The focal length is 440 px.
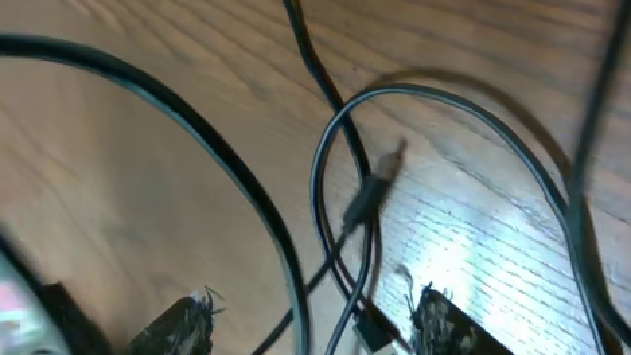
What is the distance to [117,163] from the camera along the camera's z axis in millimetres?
413

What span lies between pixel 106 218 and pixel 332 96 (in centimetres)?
33.0

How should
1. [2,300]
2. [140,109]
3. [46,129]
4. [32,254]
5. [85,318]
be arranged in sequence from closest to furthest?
[140,109] < [46,129] < [85,318] < [32,254] < [2,300]

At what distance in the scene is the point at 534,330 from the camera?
0.628 ft

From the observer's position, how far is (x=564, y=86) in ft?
0.547

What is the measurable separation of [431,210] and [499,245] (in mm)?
34

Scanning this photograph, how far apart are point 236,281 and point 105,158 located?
0.207 m

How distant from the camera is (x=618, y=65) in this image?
0.509 feet

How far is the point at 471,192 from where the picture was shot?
19.7cm

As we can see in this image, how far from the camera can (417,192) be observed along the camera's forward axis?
21.5 centimetres

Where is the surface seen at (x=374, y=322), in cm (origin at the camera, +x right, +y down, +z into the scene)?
(3.3, 8.1, 24.6)

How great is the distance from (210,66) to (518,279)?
22.5 cm

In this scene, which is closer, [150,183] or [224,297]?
[224,297]

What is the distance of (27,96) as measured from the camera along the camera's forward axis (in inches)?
21.30

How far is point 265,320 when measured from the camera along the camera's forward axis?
1.021 feet

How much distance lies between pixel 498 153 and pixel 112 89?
340 millimetres

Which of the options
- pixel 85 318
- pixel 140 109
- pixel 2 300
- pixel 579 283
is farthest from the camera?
pixel 2 300

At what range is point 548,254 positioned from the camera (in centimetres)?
18.2

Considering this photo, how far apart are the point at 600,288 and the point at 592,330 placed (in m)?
0.018

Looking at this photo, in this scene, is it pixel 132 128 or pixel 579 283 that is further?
pixel 132 128

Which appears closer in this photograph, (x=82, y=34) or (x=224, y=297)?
(x=224, y=297)

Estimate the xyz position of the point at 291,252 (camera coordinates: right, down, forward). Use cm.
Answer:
(-1.6, 4.8, 28.0)

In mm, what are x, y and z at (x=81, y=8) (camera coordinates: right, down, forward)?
(-221, -160, 401)
